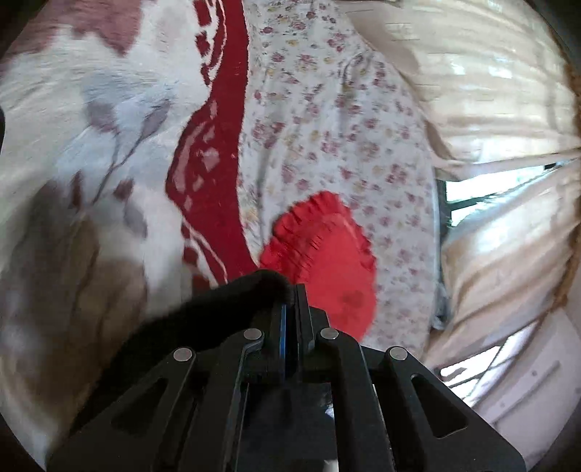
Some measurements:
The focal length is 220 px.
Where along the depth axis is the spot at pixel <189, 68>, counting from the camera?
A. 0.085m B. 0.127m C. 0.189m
B
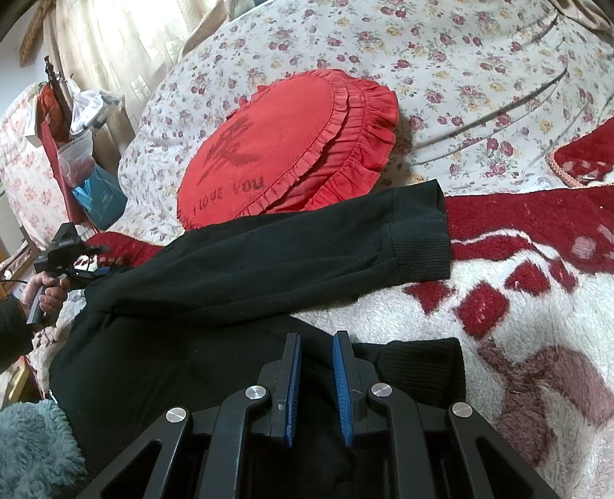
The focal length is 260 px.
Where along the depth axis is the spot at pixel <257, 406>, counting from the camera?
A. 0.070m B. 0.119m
A
